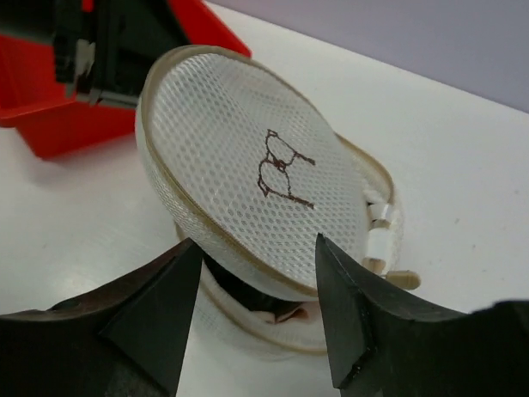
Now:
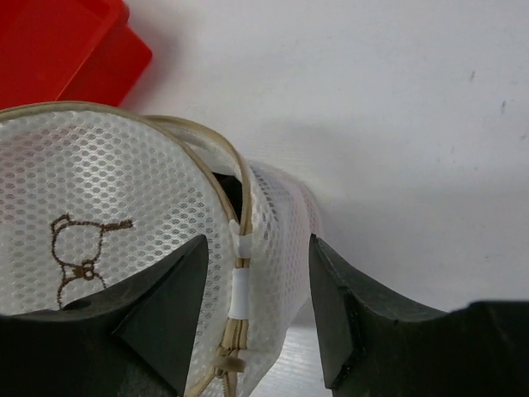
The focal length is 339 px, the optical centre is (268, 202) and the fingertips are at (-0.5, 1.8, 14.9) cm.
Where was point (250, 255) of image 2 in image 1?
[390, 221]
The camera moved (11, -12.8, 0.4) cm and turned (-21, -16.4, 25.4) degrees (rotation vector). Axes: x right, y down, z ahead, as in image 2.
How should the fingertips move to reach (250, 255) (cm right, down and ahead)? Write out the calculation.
Same point in image 1: (390, 221)
Lens distortion: small
Without the rotation = (390, 221) rotated by (21, 16.4, -25.4) degrees = (495, -8)
Shift in y = -8 - 255 = -263 px
Pixels from centre = -8 - 202 = -210 px
Depth = (focal length · move down - pixels from centre · move ahead) / shift = (339 · (-12.8) - (-210) · 0.4) / (-263) = (-4339.2 - (-84)) / (-263) = -4255.2 / (-263) = 16.2 cm
Right of the camera = (x - centre x) · depth / focal length = (250 - 268) · 16.2 / 339 = -0.9 cm
Down from the camera = (y - centre y) · depth / focal length = (255 - 202) · 16.2 / 339 = 2.5 cm
From the fingertips = (right, down, depth) - fingertips = (-0.9, 2.5, 16.2) - (-0.5, 1.8, 14.9) = (-0.4, 0.7, 1.3) cm
Would the fingertips close on that exact spot? maybe
